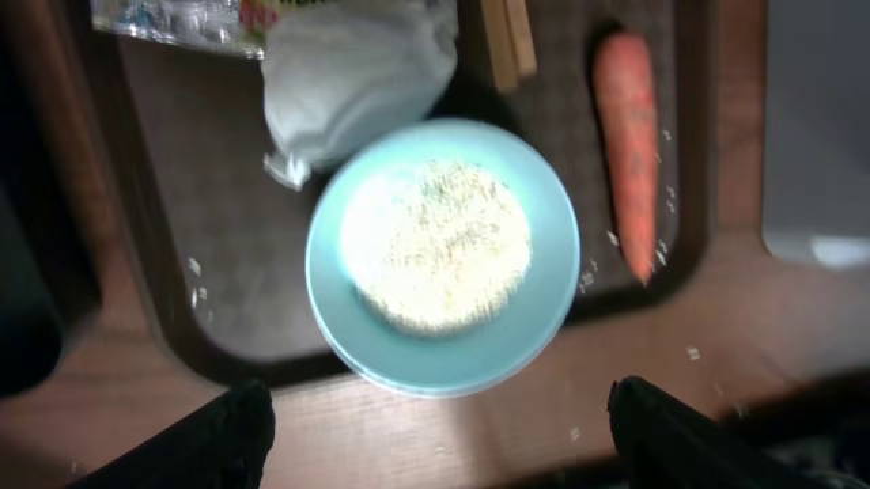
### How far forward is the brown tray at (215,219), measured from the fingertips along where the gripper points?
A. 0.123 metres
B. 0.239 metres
A.

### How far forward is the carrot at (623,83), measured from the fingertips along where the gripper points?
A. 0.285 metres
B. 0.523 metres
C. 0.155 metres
C.

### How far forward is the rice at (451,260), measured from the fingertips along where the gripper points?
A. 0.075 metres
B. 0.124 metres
B.

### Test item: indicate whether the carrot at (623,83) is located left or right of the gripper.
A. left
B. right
B.

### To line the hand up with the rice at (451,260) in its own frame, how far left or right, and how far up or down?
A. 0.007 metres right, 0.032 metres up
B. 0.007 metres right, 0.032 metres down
B.

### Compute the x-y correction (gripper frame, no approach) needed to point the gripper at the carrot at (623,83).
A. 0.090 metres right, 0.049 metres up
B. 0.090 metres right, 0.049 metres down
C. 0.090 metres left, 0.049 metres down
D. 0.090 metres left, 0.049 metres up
A.

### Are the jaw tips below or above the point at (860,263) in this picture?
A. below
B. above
A.

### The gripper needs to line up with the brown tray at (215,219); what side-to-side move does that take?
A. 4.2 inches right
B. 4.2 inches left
B.

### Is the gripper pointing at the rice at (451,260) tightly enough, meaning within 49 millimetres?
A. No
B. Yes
B.

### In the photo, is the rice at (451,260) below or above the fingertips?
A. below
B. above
B.

